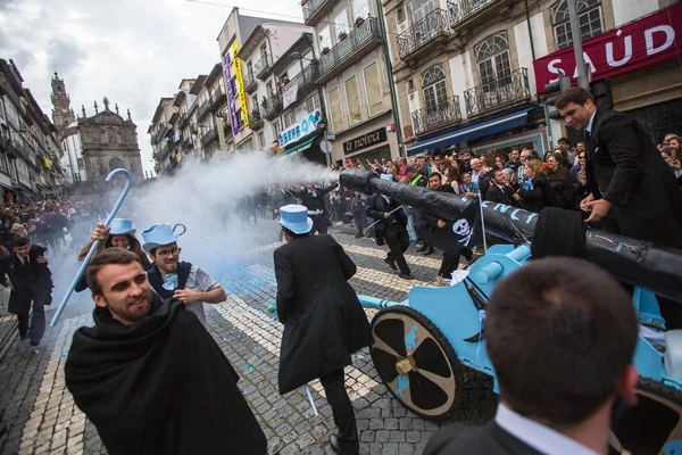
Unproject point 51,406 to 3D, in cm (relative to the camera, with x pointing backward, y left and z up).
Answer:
(-388, 299, -185)

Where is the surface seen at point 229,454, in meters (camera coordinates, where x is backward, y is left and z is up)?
(-1.78, 0.53, -1.08)

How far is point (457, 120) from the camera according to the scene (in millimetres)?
15109

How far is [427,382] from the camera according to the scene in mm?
2633

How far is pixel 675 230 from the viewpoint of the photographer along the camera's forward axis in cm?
231

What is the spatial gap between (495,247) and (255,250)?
8.81 metres

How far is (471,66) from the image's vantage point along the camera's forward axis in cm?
1457

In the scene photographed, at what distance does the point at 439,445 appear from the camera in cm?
95

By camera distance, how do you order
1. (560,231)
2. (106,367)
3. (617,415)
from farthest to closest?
(560,231)
(106,367)
(617,415)

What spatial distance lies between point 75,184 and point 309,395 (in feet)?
284

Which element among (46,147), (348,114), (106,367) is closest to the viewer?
(106,367)

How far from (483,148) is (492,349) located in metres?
15.3

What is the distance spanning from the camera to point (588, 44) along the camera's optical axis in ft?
35.1

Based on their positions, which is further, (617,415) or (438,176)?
(438,176)

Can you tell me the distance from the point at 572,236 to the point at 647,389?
2.52ft

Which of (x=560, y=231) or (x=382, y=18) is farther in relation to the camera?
(x=382, y=18)

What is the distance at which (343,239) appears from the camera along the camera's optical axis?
428 inches

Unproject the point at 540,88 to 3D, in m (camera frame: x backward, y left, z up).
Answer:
(-12.08, -6.41, 4.48)

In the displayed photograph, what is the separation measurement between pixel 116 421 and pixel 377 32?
1957cm

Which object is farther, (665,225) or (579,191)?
(579,191)

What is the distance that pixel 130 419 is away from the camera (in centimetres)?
157

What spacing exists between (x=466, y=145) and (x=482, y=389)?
13816 millimetres

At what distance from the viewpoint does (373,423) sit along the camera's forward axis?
2861 millimetres
